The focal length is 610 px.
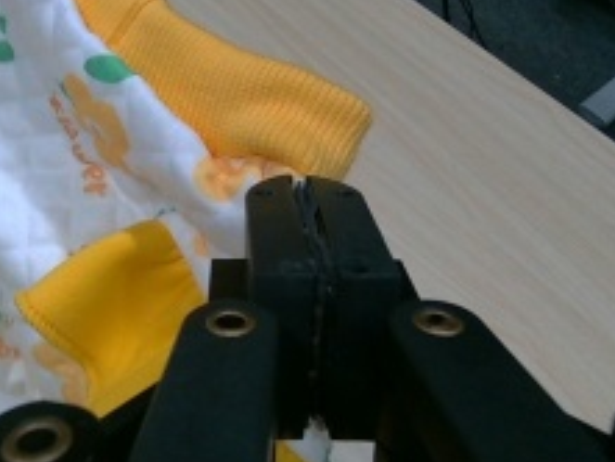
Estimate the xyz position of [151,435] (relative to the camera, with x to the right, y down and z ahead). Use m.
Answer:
(-0.014, 0.018, 0.054)

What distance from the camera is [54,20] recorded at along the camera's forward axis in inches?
4.72

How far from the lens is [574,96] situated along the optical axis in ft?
4.489

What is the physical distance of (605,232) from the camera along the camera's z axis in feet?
1.117

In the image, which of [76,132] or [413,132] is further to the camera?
[413,132]

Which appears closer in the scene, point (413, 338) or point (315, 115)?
point (413, 338)

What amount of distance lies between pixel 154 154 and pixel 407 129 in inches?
10.44

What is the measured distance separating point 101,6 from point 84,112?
0.023 metres

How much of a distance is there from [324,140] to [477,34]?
1447mm

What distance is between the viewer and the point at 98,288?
0.368ft

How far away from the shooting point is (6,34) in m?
0.141

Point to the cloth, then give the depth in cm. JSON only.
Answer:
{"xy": [20, 201], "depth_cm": 14.7}

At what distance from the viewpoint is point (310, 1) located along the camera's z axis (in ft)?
1.313

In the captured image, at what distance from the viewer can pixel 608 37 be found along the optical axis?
4.920ft

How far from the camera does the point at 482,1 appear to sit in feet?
4.902

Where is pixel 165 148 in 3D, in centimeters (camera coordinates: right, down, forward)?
(-2.5, -1.4, 10.3)

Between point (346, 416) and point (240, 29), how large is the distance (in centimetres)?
33.2

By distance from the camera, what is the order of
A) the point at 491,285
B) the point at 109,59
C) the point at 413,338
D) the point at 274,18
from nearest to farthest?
the point at 413,338, the point at 109,59, the point at 491,285, the point at 274,18
